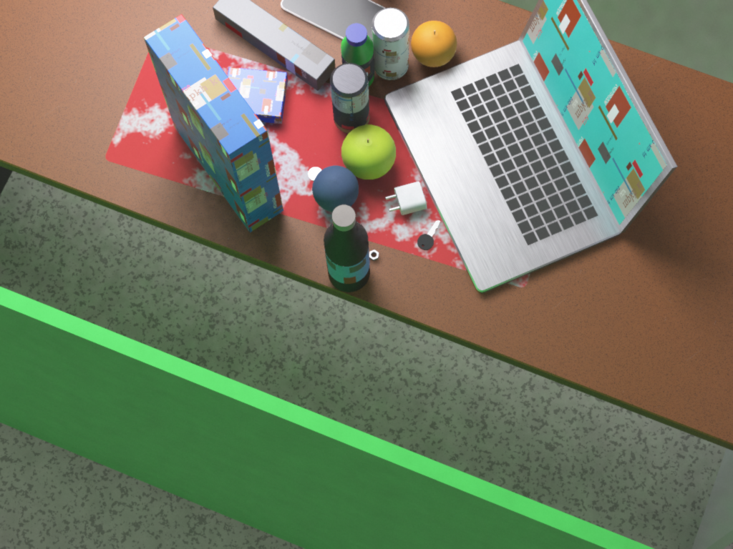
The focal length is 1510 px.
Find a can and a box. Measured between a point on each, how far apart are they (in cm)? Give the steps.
Can: pixel (391, 43), depth: about 213.1 cm
Box: pixel (275, 40), depth: about 223.0 cm
Difference across the image: about 16.9 cm
Depth difference = 223.0 - 213.1 = 9.9 cm
Total distance = sqrt(difference across the image^2 + depth difference^2) = sqrt(16.9^2 + 9.9^2) = 19.6 cm
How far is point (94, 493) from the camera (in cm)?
293.0
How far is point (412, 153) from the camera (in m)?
2.199
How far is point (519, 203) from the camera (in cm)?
217.2
